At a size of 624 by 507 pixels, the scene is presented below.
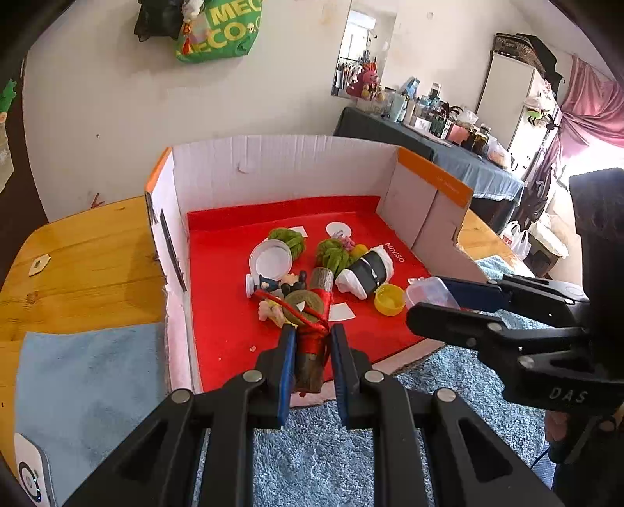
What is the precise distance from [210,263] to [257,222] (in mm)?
83

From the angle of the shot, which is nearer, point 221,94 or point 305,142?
point 305,142

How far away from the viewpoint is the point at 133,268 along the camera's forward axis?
215 millimetres

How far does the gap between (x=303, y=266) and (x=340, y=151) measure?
14.7 cm

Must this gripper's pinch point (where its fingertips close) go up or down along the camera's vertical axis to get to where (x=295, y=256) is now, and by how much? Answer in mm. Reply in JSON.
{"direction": "up", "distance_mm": 49}

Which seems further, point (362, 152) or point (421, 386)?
point (362, 152)

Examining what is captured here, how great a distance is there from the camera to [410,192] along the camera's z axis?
0.28 metres

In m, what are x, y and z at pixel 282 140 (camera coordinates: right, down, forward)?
(-0.033, -0.141, 0.229)

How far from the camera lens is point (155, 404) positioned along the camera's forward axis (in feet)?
0.42

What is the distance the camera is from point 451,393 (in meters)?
0.07

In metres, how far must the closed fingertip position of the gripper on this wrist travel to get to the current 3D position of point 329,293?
0.03

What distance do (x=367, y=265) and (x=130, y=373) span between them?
0.23m

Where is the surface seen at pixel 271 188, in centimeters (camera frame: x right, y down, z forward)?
(-4.8, -9.5, 26.2)

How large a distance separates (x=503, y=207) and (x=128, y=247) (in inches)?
76.20

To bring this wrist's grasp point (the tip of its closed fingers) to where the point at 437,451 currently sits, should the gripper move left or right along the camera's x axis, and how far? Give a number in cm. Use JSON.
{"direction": "right", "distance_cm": 3.8}

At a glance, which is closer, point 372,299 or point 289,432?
point 289,432

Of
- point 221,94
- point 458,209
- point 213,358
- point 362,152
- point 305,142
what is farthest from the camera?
point 221,94

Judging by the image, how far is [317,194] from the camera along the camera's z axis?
0.955 ft

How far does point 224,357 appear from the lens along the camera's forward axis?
16.0cm

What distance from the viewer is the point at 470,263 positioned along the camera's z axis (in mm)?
216

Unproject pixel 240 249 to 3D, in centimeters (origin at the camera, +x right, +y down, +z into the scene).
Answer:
(-7.8, -2.2, 24.8)

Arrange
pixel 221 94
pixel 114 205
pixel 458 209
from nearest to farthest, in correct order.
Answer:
pixel 458 209 → pixel 114 205 → pixel 221 94

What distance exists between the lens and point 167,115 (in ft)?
2.60

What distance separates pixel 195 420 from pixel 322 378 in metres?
0.06

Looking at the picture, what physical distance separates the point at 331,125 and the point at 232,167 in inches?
47.67

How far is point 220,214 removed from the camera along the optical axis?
0.25m

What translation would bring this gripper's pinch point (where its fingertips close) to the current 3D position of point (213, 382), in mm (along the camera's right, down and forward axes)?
(-69, 43, 14)
